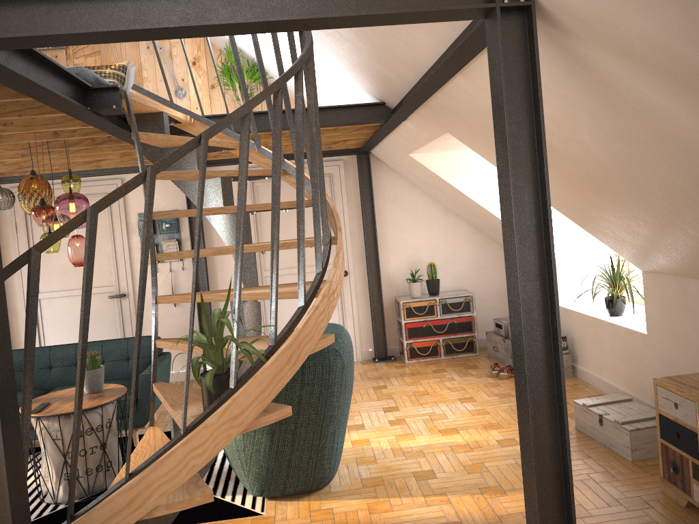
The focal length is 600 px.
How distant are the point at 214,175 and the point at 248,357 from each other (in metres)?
1.46

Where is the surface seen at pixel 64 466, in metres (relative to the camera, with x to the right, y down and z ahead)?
(-1.81, 1.46, 3.85)

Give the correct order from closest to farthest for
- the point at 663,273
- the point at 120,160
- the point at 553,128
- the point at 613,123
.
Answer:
the point at 613,123 → the point at 553,128 → the point at 663,273 → the point at 120,160

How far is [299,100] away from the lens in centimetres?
291

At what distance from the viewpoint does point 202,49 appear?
665 cm

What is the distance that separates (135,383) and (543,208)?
1.64 m

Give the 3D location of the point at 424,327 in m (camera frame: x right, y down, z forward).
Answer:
(0.83, 1.00, 6.63)

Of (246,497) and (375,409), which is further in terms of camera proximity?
(375,409)

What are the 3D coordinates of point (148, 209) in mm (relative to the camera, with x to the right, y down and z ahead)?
(-765, -103, 2300)

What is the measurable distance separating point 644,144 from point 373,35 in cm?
157

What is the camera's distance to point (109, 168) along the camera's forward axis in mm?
6559

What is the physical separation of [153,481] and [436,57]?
2353 mm

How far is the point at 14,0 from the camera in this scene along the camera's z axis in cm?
199

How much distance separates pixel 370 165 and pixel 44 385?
12.7 ft

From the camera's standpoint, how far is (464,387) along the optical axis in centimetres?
558

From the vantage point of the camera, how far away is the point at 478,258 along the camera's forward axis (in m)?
7.06

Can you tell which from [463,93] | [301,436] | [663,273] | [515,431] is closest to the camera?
[463,93]

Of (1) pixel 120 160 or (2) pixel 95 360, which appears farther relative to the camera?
(1) pixel 120 160

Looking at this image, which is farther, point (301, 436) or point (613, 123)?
point (301, 436)

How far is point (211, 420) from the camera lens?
2.34 meters

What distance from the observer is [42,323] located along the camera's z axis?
21.7 ft

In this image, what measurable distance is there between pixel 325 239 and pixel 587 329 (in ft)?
10.4

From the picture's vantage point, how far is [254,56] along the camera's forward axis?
5.94 m
